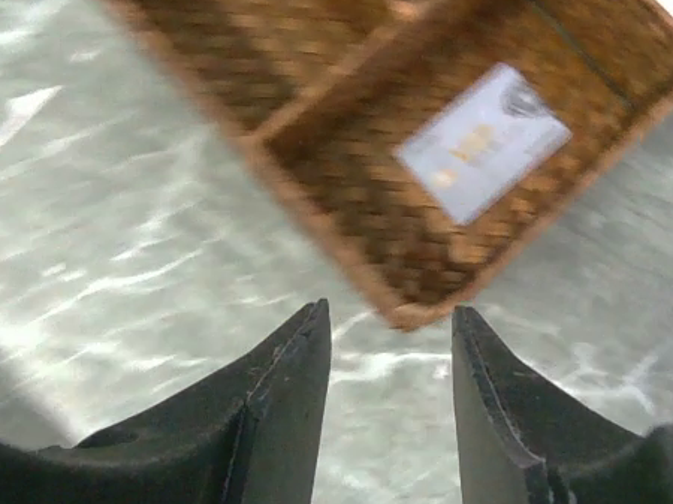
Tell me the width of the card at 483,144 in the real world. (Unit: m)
I'd put it at 0.056 m.

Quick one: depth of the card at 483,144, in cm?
Close to 36.4 cm.

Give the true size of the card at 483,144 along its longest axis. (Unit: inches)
Roughly 3.3 in.

